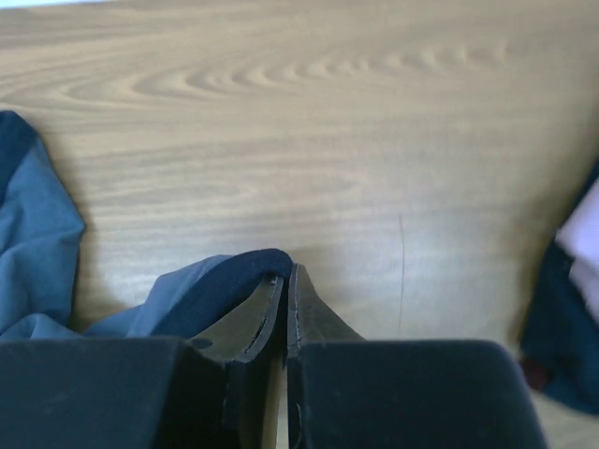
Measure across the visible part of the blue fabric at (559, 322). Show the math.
Actual size ~ 8.0 cm
Edge pixels: (559, 248), (559, 400)
Size in pixels = 400 - 248 = 152 px
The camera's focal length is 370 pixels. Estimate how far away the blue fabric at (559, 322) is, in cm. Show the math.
Distance from the camera = focal length * actual size / size in pixels = 370 * 8.0 / 152 = 19.5 cm
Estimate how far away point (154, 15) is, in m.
0.24
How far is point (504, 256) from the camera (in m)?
0.22
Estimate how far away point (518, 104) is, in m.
0.23
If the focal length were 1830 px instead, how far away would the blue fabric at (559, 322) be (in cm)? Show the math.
Distance from the camera = focal length * actual size / size in pixels = 1830 * 8.0 / 152 = 96.3 cm
